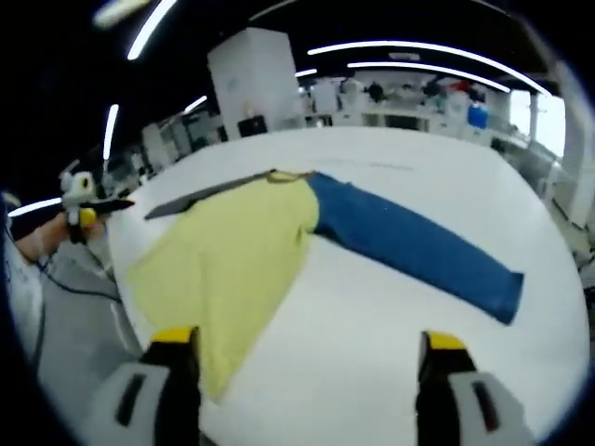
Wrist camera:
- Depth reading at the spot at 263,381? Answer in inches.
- The photo places the spot at 263,381 at a depth of 5.2 inches.
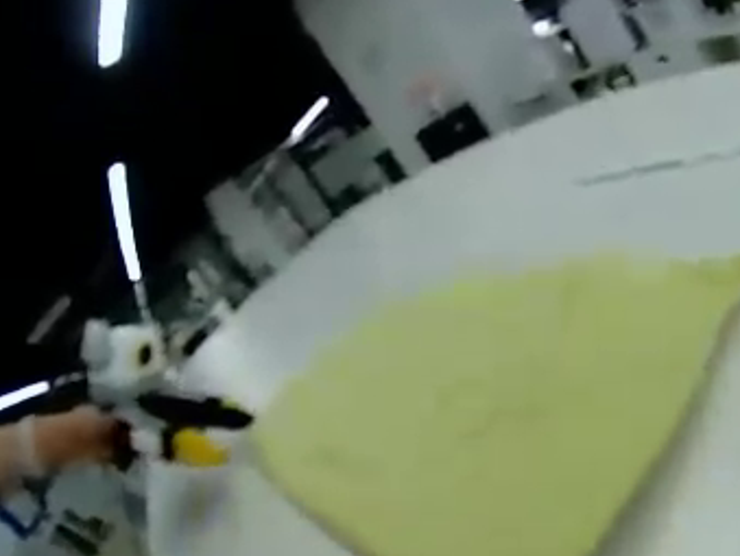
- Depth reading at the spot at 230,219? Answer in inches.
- The photo places the spot at 230,219 at a depth of 231.2 inches.
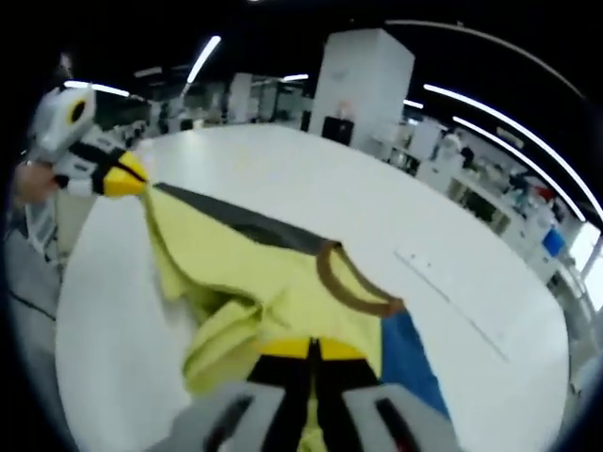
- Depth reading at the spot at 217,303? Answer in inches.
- The photo places the spot at 217,303 at a depth of 7.2 inches.
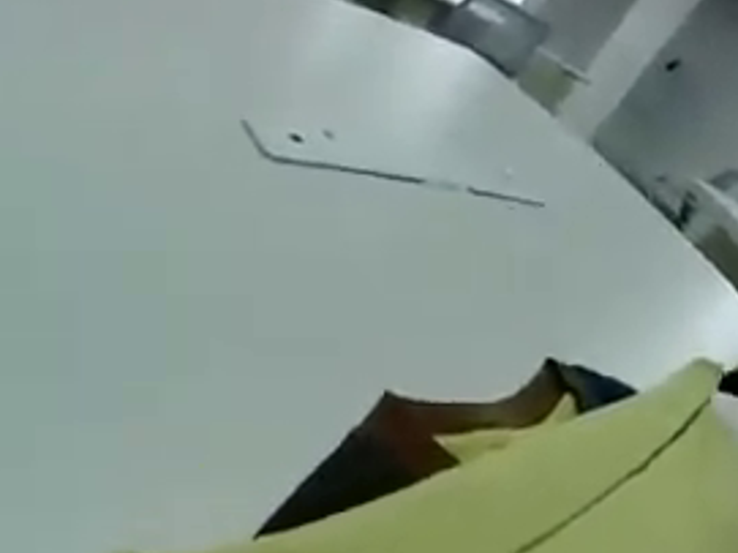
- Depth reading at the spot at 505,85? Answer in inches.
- The photo places the spot at 505,85 at a depth of 38.7 inches.
